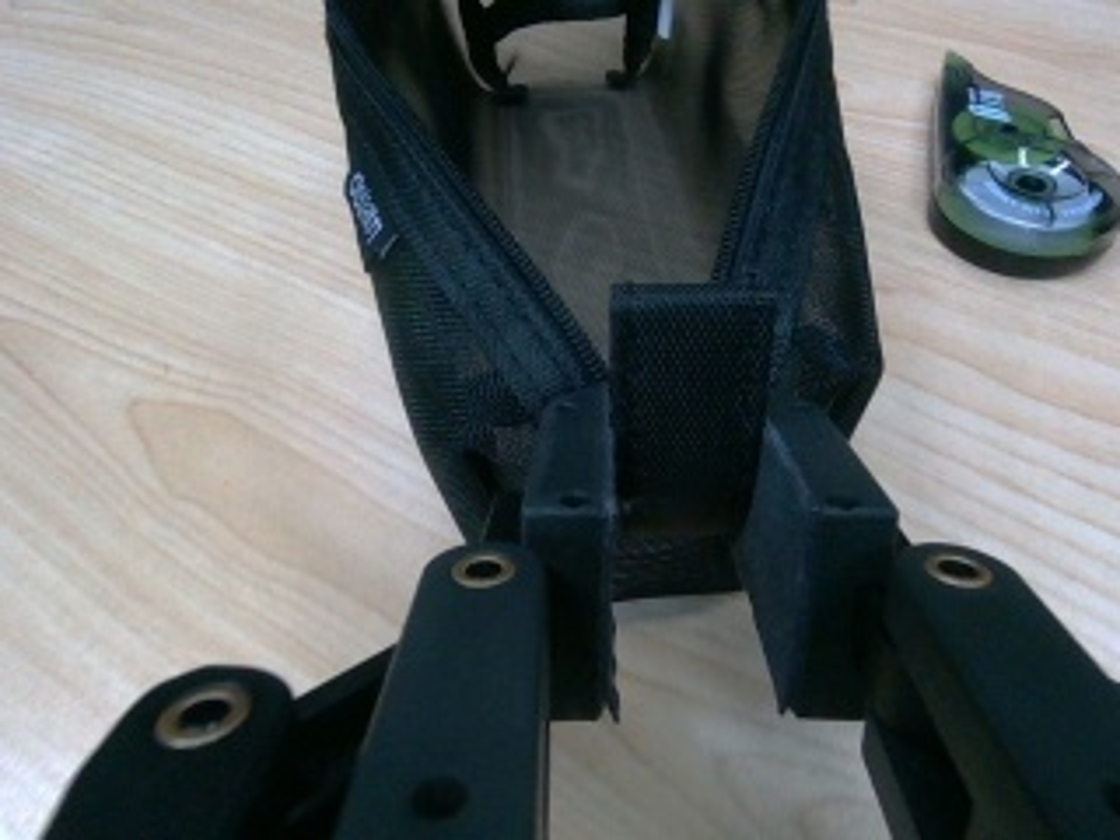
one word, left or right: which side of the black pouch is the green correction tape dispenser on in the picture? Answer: right
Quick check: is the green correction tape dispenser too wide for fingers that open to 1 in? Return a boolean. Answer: true
